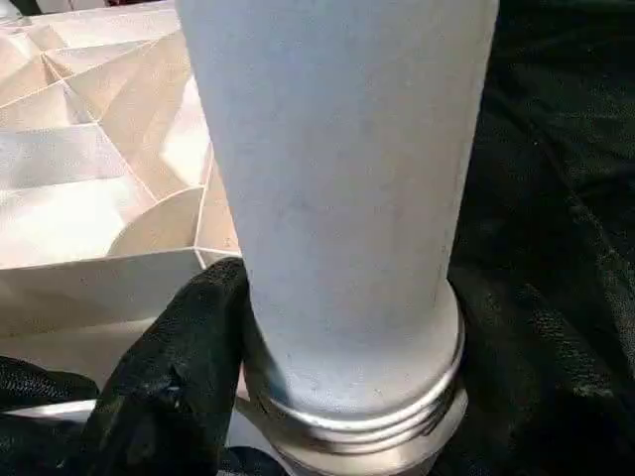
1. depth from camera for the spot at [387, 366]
3 inches.
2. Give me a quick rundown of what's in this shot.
A smooth, pale grey cylinder stands in the middle, with its lower end in a ringed collar. Black textured gripper fingers or gloves are near its base, and a cream-coloured panel with raised ribs lies to the left. The right side is mostly dark, wrinkled material.
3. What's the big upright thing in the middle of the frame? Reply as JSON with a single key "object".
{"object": "pale grey cylindrical tube with a ringed collar at its lower end"}
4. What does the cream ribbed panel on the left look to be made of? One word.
Plastic
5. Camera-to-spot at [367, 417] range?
3 inches.
